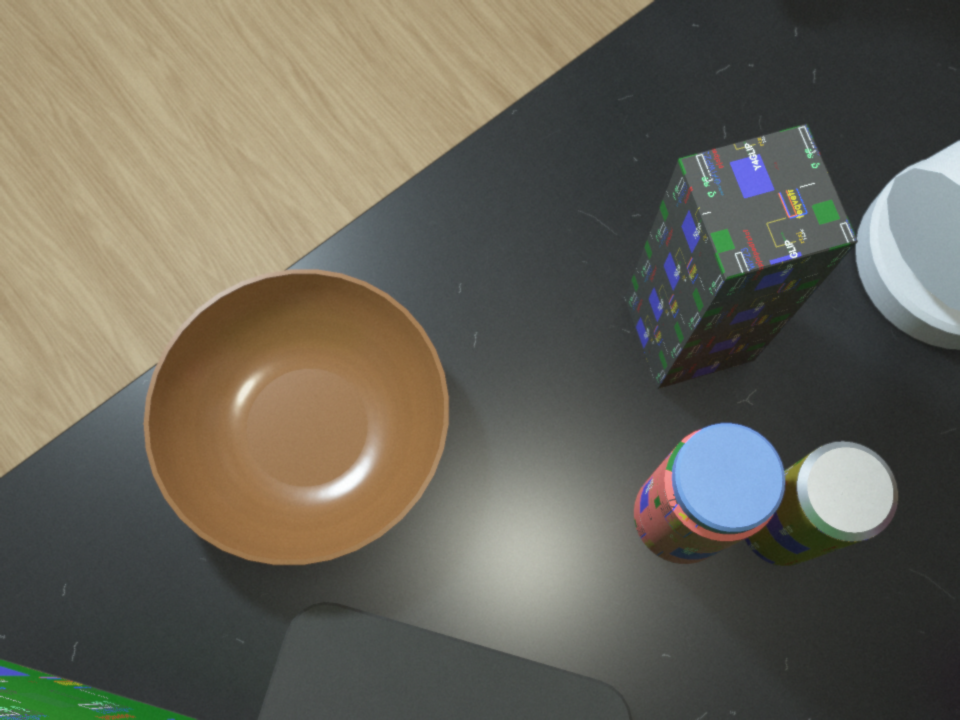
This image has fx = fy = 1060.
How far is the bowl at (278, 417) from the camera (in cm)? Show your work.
Actual size ≈ 18.8 cm
Edge pixels: (144, 417), (448, 417)
Size in pixels = 448 - 144 = 304 px
Distance = focal length × actual size / size in pixels = 1060 × 18.8 / 304 = 65.6 cm
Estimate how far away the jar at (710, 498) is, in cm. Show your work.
Actual size ≈ 6.1 cm
Edge pixels: (681, 442), (734, 543)
Size in pixels = √((734 - 681)² + (543 - 442)²) = 114 px
Distance = focal length × actual size / size in pixels = 1060 × 6.1 / 114 = 56.7 cm
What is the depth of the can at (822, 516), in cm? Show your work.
Actual size ≈ 5.4 cm
Edge pixels: (802, 460), (835, 550)
Size in pixels = √((835 - 802)² + (550 - 460)²) = 96 px
Distance = focal length × actual size / size in pixels = 1060 × 5.4 / 96 = 59.6 cm
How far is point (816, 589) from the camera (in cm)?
67.2
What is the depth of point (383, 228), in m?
0.743
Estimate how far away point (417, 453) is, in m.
0.671
